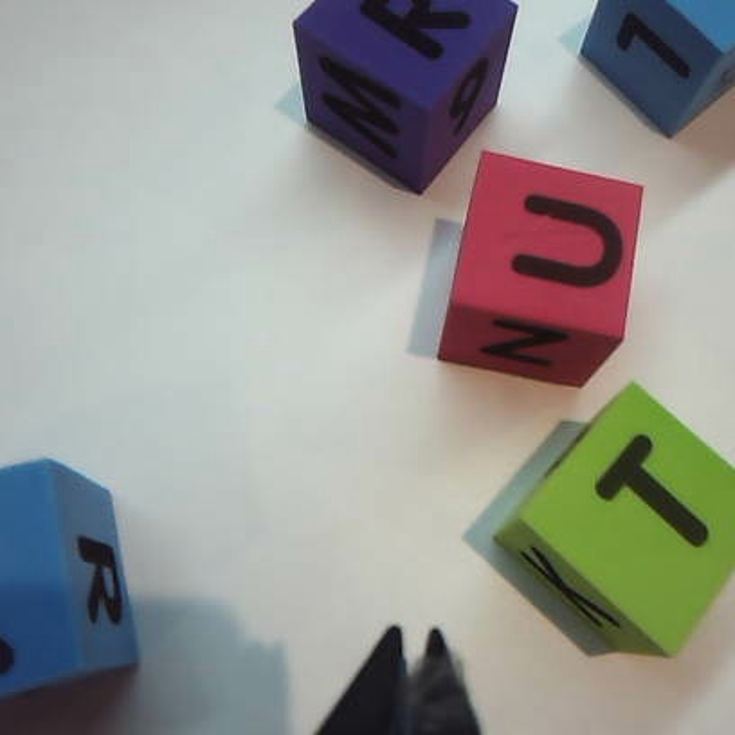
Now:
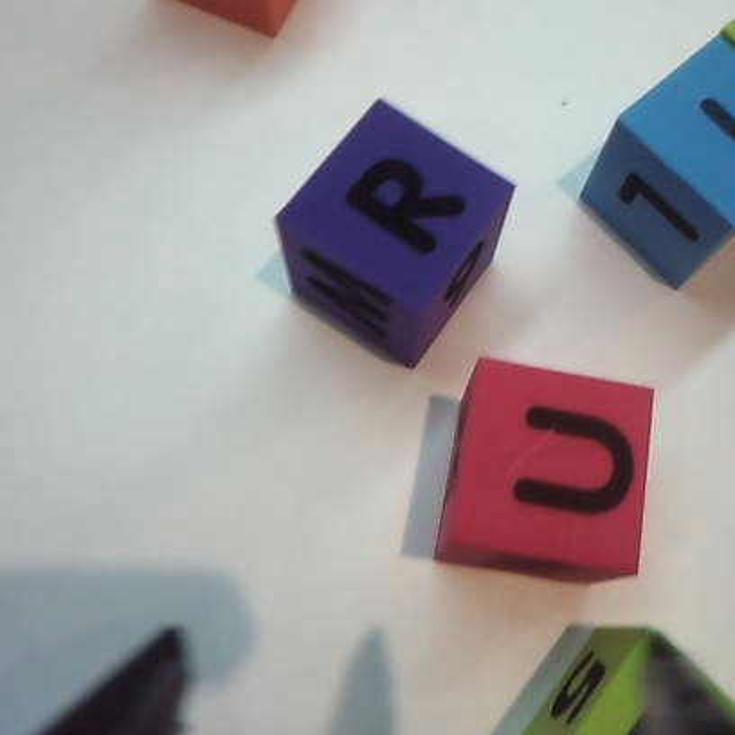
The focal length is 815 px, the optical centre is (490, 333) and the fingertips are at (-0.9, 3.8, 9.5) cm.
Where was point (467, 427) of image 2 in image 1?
[470, 216]
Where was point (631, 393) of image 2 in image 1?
[621, 187]
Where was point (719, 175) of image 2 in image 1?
[709, 8]
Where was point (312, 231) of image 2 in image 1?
[327, 33]
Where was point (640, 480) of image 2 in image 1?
[628, 262]
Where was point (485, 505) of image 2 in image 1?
[485, 276]
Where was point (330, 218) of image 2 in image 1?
[344, 23]
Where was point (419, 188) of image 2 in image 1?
[428, 3]
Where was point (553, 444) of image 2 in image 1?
[549, 227]
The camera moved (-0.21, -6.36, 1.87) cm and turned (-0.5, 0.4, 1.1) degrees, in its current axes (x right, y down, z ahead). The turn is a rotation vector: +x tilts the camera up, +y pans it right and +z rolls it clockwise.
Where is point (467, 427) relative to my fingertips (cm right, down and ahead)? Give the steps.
In image 1: (470, 216)
Lens distortion: small
Corrected for the turn = (470, 216) rotated by (0.5, -0.4, -1.1) degrees = (462, 209)
Disparity in y = 209 - 427 = -218 px
Pixels from centre = 209 - 333 = -124 px
Depth = (focal length * move down - pixels from centre * move ahead) / disparity = (815 * (-6.36) - (-124) * 1.87) / (-218) = (-5183.4 - (-231.88)) / (-218) = -4951.52 / (-218) = 22.7 cm
Right of the camera = (x - centre x) * depth / focal length = (467 - 490) * 22.7 / 815 = -0.6 cm
Down from the camera = (y - centre y) * depth / focal length = (427 - 333) * 22.7 / 815 = 2.6 cm
From the fingertips = (right, down, depth) - fingertips = (-0.6, 2.6, 22.7) - (-0.9, 3.8, 9.5) = (0.3, -1.2, 13.2) cm
Would the fingertips close on that exact spot? no
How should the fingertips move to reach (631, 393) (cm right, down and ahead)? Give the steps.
In image 1: (621, 187)
Lens distortion: small
Corrected for the turn = (621, 187) rotated by (0.5, -0.4, -1.1) degrees = (612, 177)
Disparity in y = 177 - 393 = -216 px
Pixels from centre = 177 - 333 = -156 px
Depth = (focal length * move down - pixels from centre * move ahead) / disparity = (815 * (-6.36) - (-156) * 1.87) / (-216) = (-5183.4 - (-291.72)) / (-216) = -4891.68 / (-216) = 22.6 cm
Right of the camera = (x - centre x) * depth / focal length = (631 - 490) * 22.6 / 815 = 3.9 cm
Down from the camera = (y - centre y) * depth / focal length = (393 - 333) * 22.6 / 815 = 1.7 cm
From the fingertips = (right, down, depth) - fingertips = (3.9, 1.7, 22.6) - (-0.9, 3.8, 9.5) = (4.8, -2.1, 13.1) cm
Would the fingertips close on that exact spot? no
